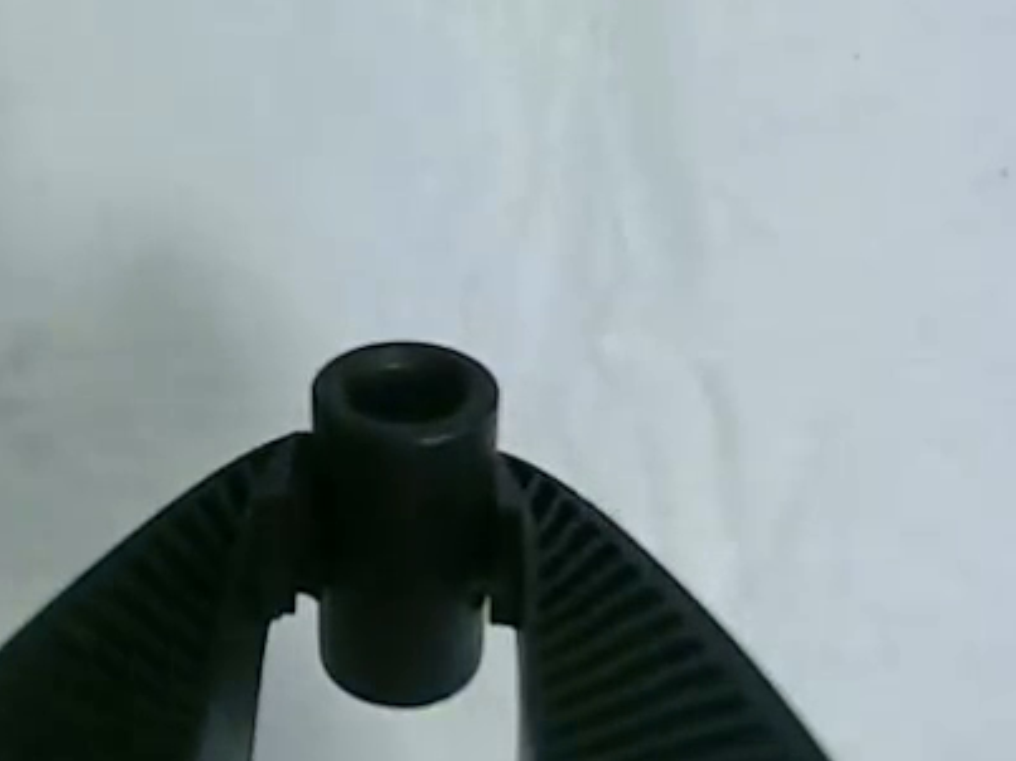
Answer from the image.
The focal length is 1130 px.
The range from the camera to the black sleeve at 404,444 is 12 cm.
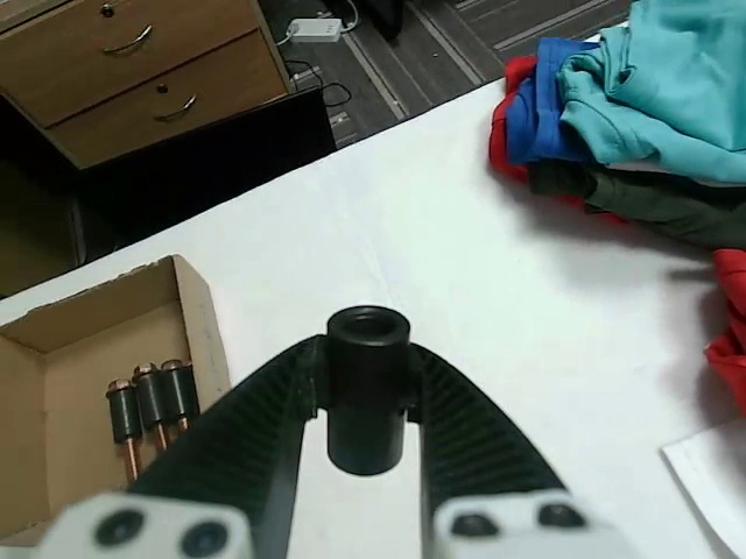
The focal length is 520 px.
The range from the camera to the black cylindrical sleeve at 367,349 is 12 cm.
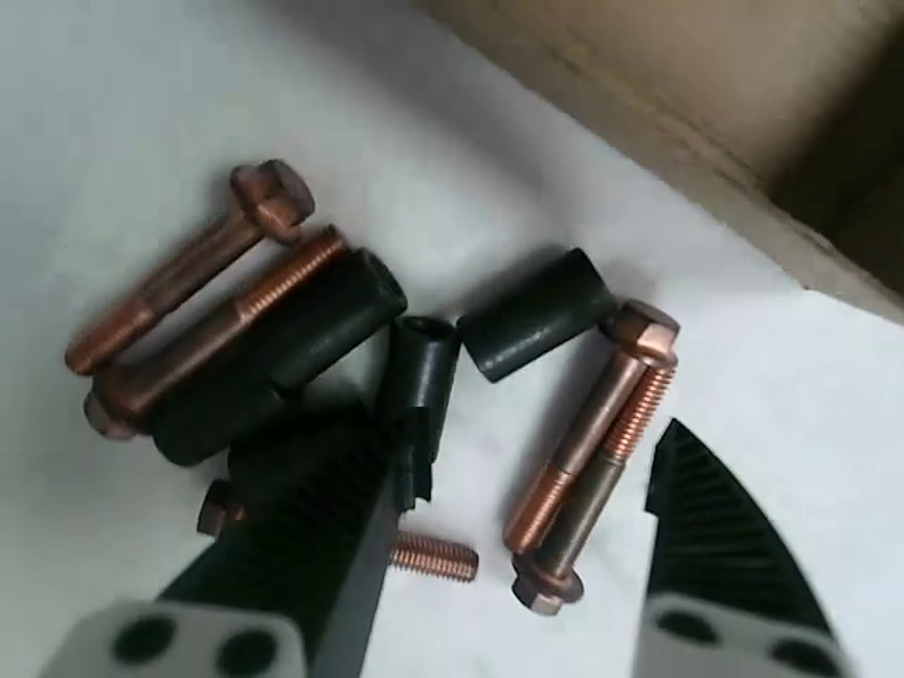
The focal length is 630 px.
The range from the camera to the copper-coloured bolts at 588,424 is 15 cm.
